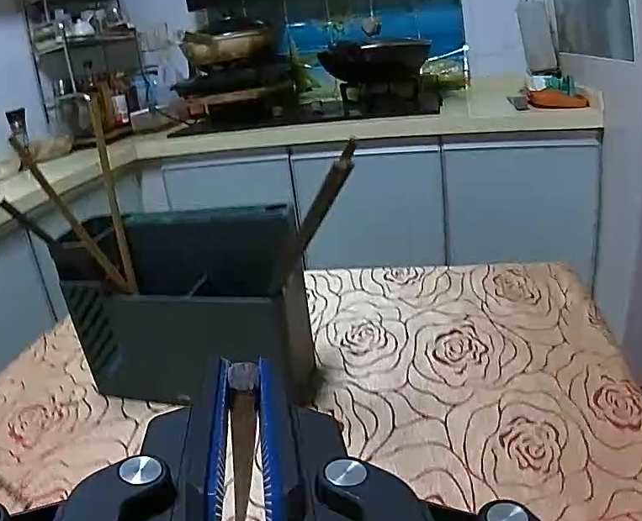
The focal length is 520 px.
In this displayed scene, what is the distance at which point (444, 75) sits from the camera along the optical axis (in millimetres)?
1589

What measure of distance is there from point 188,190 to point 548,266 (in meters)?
0.992

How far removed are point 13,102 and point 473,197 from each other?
4.361 feet

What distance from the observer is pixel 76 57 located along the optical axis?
4.709ft

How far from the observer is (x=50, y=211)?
3.373ft

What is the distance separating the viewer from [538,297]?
559mm

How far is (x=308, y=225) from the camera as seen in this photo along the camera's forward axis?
1.103ft

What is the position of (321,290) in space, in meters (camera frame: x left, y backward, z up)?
(-0.001, -0.638, -0.037)

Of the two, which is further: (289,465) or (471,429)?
(471,429)

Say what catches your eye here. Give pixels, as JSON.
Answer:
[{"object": "darker chopstick", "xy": [241, 477]}]

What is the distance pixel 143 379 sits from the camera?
1.461 ft

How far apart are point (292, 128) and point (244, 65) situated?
33.2 centimetres

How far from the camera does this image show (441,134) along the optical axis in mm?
1136

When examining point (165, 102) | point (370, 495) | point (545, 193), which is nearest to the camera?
point (370, 495)

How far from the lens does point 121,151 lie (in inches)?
51.16

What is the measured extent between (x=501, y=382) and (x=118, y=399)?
1.172ft

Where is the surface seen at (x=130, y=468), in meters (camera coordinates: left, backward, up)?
(0.030, -0.076, -0.034)

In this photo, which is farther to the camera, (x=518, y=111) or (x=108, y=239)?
(x=518, y=111)
